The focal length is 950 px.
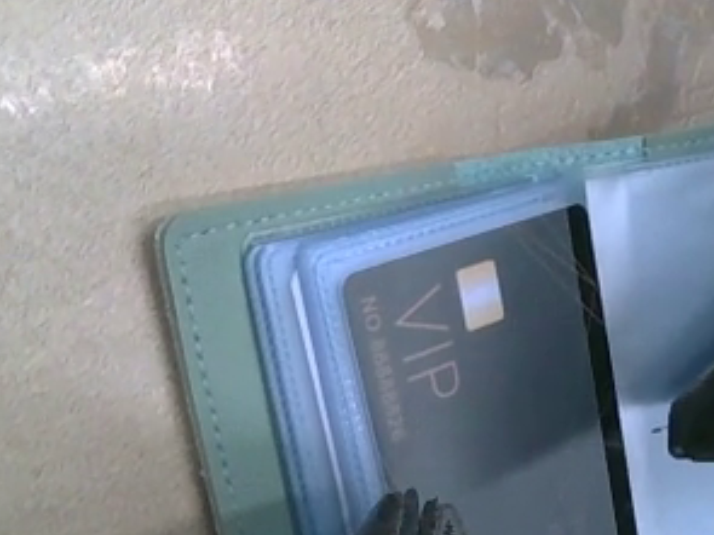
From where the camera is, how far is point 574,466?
17.7 cm

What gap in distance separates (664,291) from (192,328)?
0.095 metres

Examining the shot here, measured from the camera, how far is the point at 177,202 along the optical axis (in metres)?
0.149

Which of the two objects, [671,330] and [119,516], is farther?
[671,330]

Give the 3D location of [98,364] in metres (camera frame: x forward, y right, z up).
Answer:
(0.142, -0.037, -0.014)

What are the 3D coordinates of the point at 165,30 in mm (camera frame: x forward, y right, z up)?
(148, -28, 35)

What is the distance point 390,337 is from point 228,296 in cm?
2.7

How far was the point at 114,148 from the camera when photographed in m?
0.143

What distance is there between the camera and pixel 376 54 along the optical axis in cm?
16.8

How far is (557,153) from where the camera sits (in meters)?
0.182

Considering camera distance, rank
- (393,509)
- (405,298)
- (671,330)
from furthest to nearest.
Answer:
(671,330), (405,298), (393,509)

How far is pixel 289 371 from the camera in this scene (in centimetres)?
15.0

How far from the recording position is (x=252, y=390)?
0.496ft

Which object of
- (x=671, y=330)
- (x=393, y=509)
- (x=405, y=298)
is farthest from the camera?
(x=671, y=330)

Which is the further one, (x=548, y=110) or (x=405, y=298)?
(x=548, y=110)

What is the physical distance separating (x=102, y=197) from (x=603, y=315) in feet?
0.308

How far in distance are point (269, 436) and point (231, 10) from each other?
6.7 cm

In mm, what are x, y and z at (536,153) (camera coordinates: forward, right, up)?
(181, 34, 22)

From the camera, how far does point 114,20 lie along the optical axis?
0.143 meters

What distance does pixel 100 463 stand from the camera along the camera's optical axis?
14.2cm

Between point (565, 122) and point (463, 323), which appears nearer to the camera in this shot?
point (463, 323)

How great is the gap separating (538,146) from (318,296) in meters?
0.064

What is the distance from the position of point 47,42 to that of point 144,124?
1.7 centimetres
